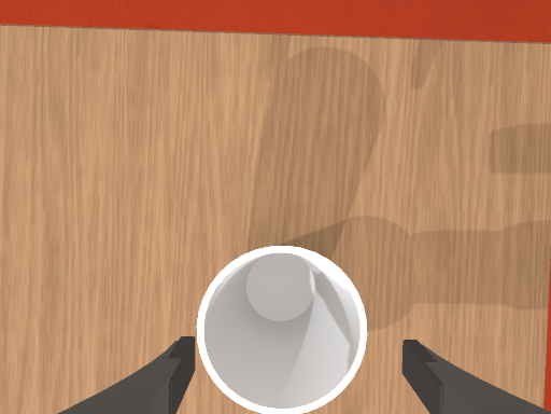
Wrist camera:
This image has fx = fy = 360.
What is the distance between the camera and the cup at (282, 330) in centimeters? Roughly is fine. Return JSON. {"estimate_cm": 22}
Along the camera's viewing axis, how much farther is point (113, 7) than point (210, 384) in centimeters? Roughly is fine. Return JSON. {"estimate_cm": 87}
depth of point (64, 245)
Answer in centimeters. Roughly is fine. Return JSON. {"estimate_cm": 23}
depth of point (291, 167)
Answer in centimeters. Roughly is fine. Return JSON. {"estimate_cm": 23}
Tell me the distance from the viewpoint to point (467, 231). Answer in centimeters. Roughly is fine. Return JSON. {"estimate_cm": 23}
